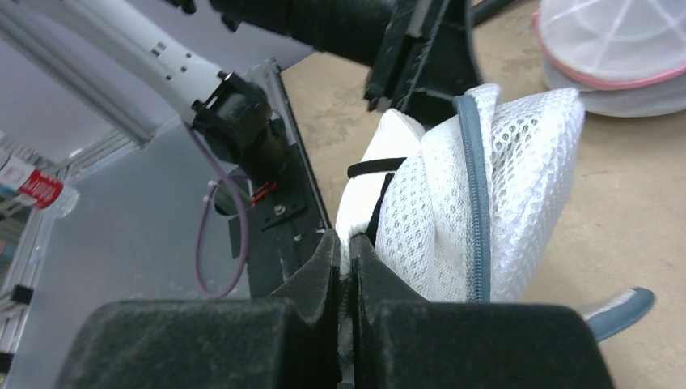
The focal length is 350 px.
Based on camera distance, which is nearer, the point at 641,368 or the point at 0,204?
the point at 641,368

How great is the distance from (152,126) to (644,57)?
2.522 feet

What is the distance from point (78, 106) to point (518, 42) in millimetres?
893

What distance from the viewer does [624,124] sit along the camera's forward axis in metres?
0.357

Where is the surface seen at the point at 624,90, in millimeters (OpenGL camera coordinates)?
(246, 99, -311)

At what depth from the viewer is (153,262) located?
0.503 m

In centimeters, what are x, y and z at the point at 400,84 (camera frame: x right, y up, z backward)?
(3.0, 6.8, -20.8)

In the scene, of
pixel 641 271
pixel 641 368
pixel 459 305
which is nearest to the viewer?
pixel 459 305

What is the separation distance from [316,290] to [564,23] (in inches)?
14.56

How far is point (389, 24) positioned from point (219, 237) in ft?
1.260

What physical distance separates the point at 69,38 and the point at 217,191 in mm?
345

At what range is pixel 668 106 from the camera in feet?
1.040

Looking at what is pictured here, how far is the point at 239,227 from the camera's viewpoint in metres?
0.475

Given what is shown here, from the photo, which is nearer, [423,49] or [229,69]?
[423,49]

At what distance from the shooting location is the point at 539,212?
11.8 centimetres

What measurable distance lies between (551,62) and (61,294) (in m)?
0.741

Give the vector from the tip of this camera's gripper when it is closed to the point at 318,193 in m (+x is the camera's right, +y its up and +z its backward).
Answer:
(-0.040, 0.025, -0.315)

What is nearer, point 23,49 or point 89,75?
point 23,49

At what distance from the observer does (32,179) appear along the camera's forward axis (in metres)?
0.596

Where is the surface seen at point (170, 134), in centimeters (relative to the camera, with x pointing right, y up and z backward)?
(-35.0, 12.8, -68.3)

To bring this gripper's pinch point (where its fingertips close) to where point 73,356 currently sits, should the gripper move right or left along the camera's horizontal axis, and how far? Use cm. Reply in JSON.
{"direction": "left", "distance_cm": 2.4}

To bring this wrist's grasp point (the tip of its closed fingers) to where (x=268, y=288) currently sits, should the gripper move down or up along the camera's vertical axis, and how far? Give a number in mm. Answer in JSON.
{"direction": "down", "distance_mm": 86}

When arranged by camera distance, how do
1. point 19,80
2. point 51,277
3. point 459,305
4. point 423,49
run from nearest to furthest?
point 459,305 → point 423,49 → point 51,277 → point 19,80

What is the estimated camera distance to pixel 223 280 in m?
0.440

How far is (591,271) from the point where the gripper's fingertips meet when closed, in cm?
26.3

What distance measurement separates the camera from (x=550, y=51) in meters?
0.333

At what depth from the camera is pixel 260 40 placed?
0.661 metres
